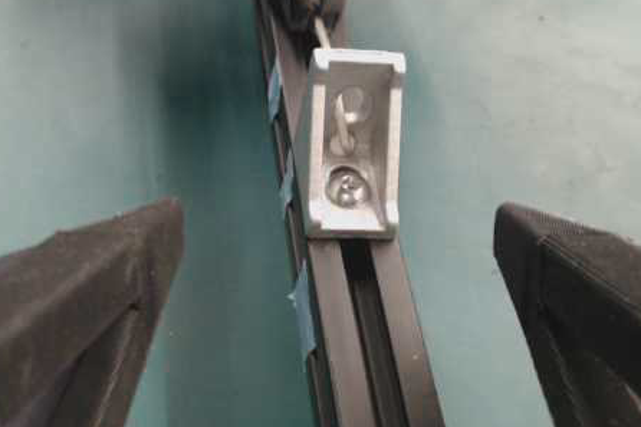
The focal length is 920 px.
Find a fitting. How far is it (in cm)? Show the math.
Pixel: (360, 153)
Edges: (343, 236), (352, 51)
Apparent size = √((352 − 343)² + (236 − 51)²) = 185 px
Actual size ≈ 3.7 cm
Depth = focal length × actual size / apparent size = 920 × 3.7 / 185 = 18.4 cm
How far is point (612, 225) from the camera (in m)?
0.249
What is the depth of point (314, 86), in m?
0.184
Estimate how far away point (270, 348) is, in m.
0.208
